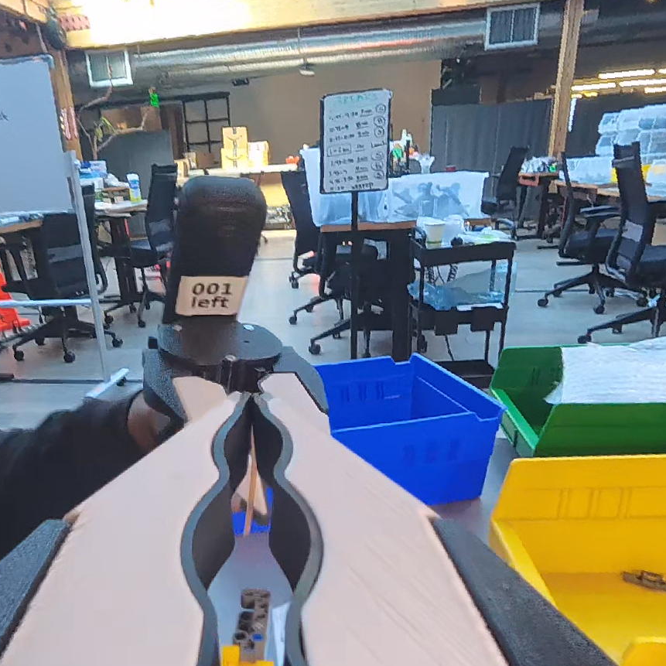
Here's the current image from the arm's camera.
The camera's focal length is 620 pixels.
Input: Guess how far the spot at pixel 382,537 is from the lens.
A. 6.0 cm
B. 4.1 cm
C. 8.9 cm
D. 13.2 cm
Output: C
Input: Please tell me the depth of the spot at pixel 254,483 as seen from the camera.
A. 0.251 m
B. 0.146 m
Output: A
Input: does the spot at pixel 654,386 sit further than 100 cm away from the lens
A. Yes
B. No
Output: B
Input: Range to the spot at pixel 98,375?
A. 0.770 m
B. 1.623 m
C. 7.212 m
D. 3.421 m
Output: D
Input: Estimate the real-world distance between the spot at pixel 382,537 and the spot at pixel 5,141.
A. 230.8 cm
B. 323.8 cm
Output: B
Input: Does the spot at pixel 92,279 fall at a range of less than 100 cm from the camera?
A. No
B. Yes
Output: A
